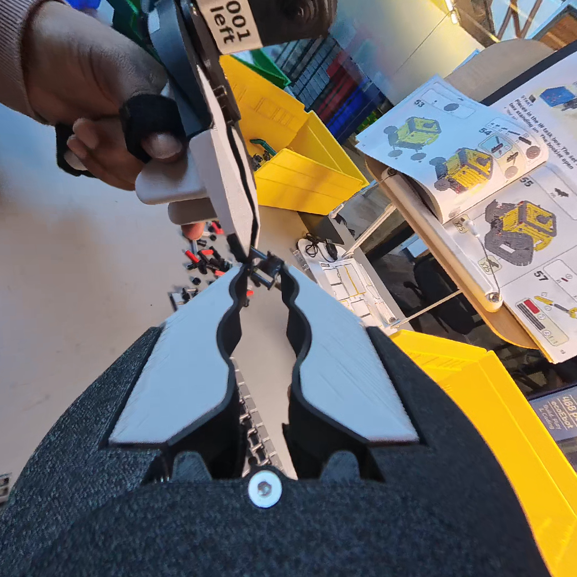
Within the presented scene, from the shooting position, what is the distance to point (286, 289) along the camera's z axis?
0.420 feet

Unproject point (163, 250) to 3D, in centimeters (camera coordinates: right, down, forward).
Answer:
(-12.3, -3.6, 28.3)

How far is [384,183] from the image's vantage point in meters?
0.410

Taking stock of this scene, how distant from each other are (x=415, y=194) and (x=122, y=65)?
0.329m

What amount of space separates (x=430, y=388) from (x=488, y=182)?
361 millimetres

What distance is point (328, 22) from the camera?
189 millimetres

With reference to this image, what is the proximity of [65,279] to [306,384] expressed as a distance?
212 mm

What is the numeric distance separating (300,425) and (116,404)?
1.74 inches

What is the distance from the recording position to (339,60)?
15.109 ft

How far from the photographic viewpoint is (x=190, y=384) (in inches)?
2.87

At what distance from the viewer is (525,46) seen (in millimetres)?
396

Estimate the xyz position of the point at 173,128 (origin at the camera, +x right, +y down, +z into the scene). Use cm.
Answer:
(-6.0, -8.2, 15.3)

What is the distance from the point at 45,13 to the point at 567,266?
0.480 m

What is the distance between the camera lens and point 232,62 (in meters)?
0.459

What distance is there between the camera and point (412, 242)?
383.7 cm

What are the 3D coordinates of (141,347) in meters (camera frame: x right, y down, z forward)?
(-0.043, 0.017, 0.083)

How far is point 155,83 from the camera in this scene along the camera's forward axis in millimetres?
169

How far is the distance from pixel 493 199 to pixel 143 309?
1.292ft
